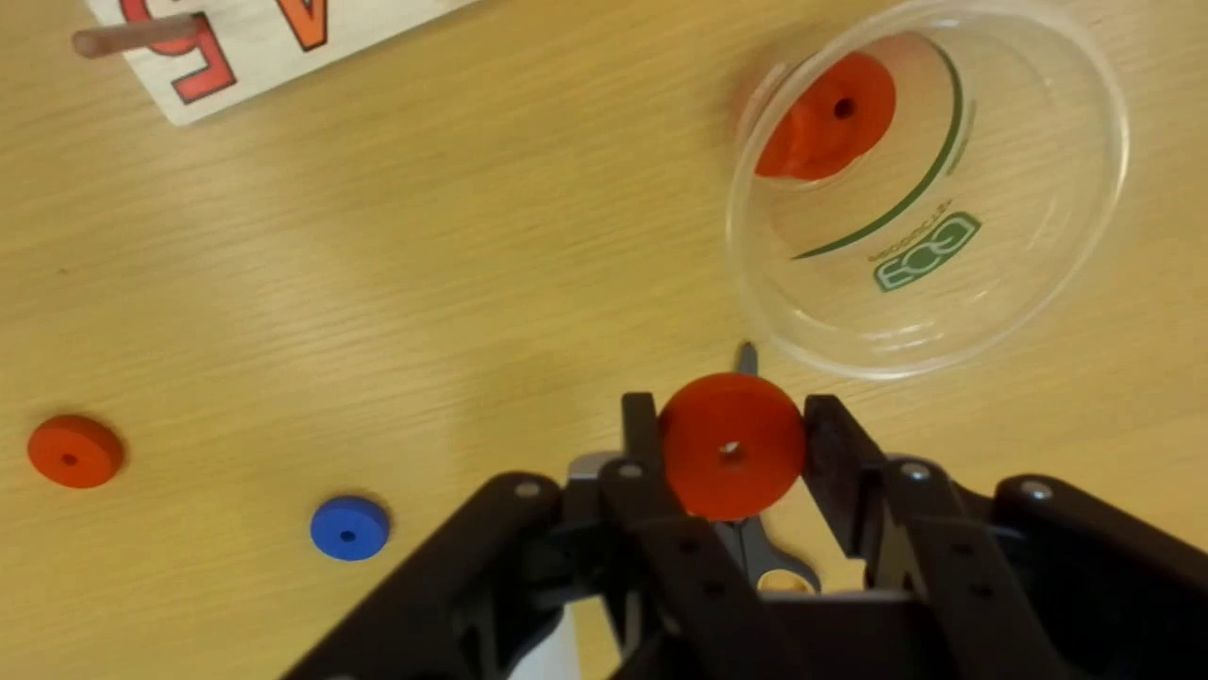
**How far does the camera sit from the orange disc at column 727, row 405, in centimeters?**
16.1 cm

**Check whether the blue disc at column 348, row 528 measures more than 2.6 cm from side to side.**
yes

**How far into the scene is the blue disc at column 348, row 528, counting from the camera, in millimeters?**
349 mm

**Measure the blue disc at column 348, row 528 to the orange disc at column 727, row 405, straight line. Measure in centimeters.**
25.8 cm

